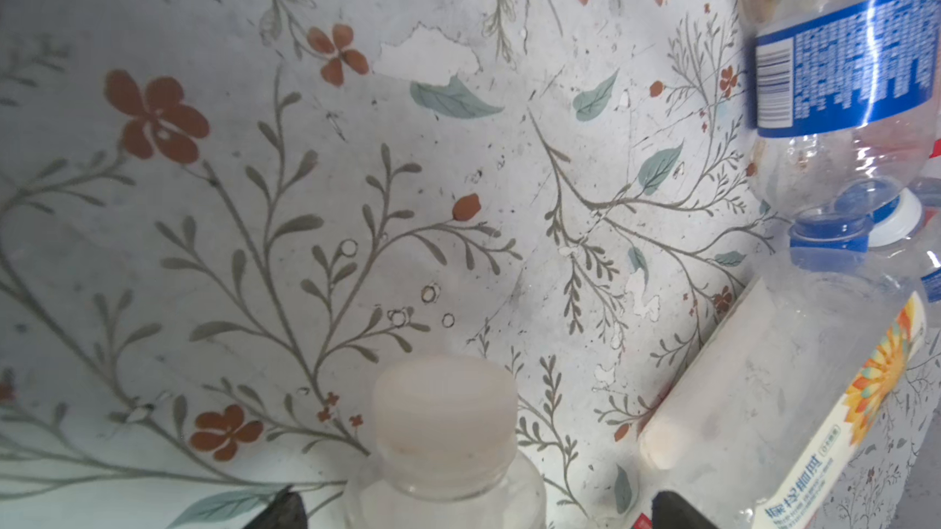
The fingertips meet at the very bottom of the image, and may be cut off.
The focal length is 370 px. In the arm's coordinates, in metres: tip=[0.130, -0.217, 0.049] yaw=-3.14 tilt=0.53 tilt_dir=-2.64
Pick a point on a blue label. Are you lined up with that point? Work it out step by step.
Blue label: at (847, 69)
Going straight down, the gripper lands at: (421, 427)
Gap right in the image ≈ 0.162 m
Gap up in the image ≈ 0.123 m
Image right, in the arm's axes = (cos(yaw), sin(yaw)) = (cos(-3.14), sin(-3.14)) = (-1.000, -0.002)
Image up, in the arm's axes = (-sin(yaw), cos(yaw)) = (0.002, -1.000)
Move = gap right × image right + gap up × image up = 0.162 × (-1.000, -0.002) + 0.123 × (0.002, -1.000) = (-0.162, -0.123) m
Target = tip + move = (0.130, -0.217) + (-0.162, -0.123) = (-0.032, -0.340) m
Distance to move = √((-0.162)² + (-0.123)²) = 0.203 m
Lined up (within 0.02 m)? 0.203 ≥ 0.02, so no
